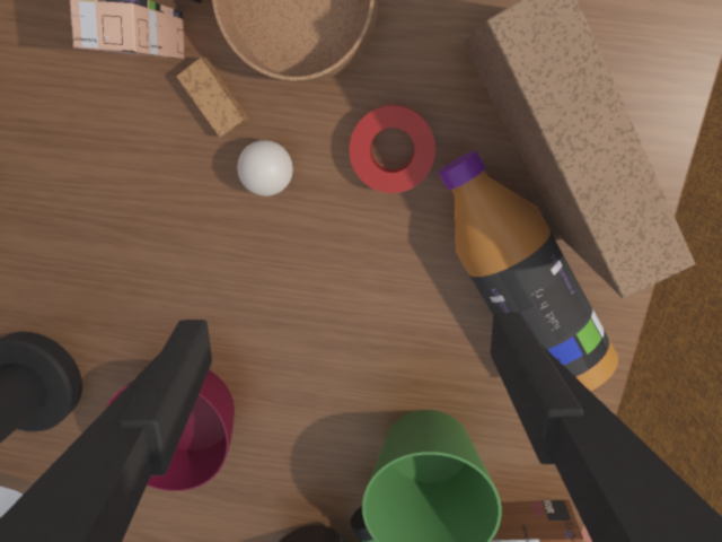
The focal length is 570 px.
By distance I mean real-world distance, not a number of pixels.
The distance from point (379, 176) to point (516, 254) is 11 centimeters.
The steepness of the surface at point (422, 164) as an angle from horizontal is 0°.
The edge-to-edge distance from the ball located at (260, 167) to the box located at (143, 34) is 8 centimeters.
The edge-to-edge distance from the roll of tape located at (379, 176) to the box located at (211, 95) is 8 centimeters.
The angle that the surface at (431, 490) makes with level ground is 79°.
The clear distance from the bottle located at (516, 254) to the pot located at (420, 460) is 7 centimeters.
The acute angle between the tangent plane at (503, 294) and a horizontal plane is 32°.
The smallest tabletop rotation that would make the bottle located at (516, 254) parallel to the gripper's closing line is 59°.
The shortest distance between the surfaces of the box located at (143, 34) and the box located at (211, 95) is 1 centimeter.
